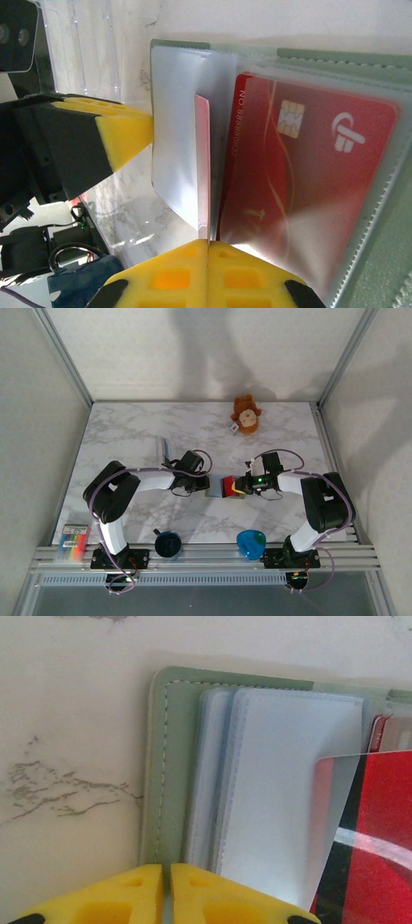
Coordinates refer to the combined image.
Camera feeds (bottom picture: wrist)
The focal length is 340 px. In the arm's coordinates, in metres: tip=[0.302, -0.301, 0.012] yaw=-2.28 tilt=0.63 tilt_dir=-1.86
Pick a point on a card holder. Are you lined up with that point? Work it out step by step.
Card holder: at (168, 769)
Spot straight below the gripper: (163, 879)
Gap right in the image ≈ 0.000 m
Gap up in the image ≈ 0.033 m
Image right, in the arm's axes = (cos(yaw), sin(yaw)) = (cos(-2.28), sin(-2.28)) = (-0.651, -0.759)
Image up, in the arm's axes = (-sin(yaw), cos(yaw)) = (0.759, -0.651)
Move = gap right * image right + gap up * image up = 0.000 * (-0.651, -0.759) + 0.033 * (0.759, -0.651) = (0.025, -0.021) m
Goal = tip + move = (0.302, -0.301) + (0.025, -0.021) = (0.327, -0.322) m
Length of the move = sqrt(0.025^2 + (-0.021)^2) = 0.033 m
Lined up (within 0.02 m)? 0.033 >= 0.02, so no
